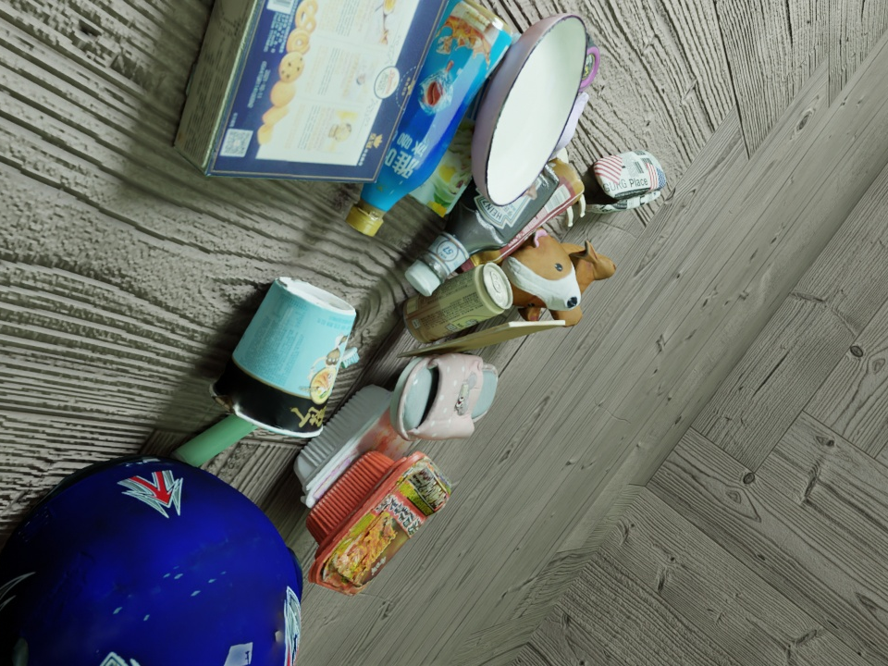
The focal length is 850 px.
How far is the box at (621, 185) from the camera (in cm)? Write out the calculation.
Edges: (587, 175), (666, 175)
Real size ≈ 11.0 cm
Size in pixels = 666 - 587 = 79 px
Depth = focal length × real size / size in pixels = 850 × 11.0 / 79 = 118.4 cm
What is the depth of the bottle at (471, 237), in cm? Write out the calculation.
Edges: (420, 294), (549, 165)
Real size ≈ 19.7 cm
Size in pixels = √((549 - 420)² + (294 - 165)²) = 182 px
Depth = focal length × real size / size in pixels = 850 × 19.7 / 182 = 92.0 cm
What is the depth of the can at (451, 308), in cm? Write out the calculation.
Edges: (405, 326), (508, 280)
Real size ≈ 12.6 cm
Size in pixels = √((508 - 405)² + (326 - 280)²) = 113 px
Depth = focal length × real size / size in pixels = 850 × 12.6 / 113 = 94.8 cm
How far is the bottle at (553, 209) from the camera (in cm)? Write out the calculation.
Edges: (560, 157), (462, 270)
Real size ≈ 17.3 cm
Size in pixels = √((560 - 462)² + (270 - 157)²) = 150 px
Depth = focal length × real size / size in pixels = 850 × 17.3 / 150 = 98.0 cm
